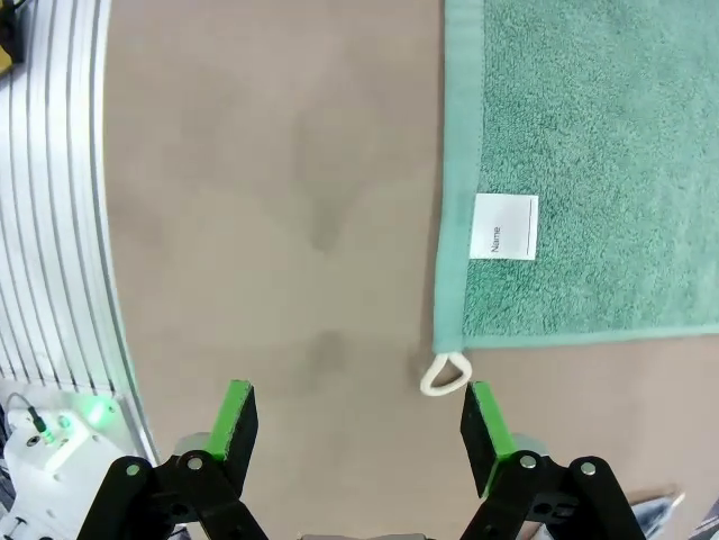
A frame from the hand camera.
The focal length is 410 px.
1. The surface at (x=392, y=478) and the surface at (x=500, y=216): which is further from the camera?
the surface at (x=392, y=478)
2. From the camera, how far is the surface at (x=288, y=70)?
roughly 6.6 in
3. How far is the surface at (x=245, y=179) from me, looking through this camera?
roughly 7.2 in
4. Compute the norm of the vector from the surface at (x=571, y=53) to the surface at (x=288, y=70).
roughly 5.4 in
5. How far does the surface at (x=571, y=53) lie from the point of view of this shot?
roughly 6.4 in
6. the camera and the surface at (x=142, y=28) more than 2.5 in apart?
yes
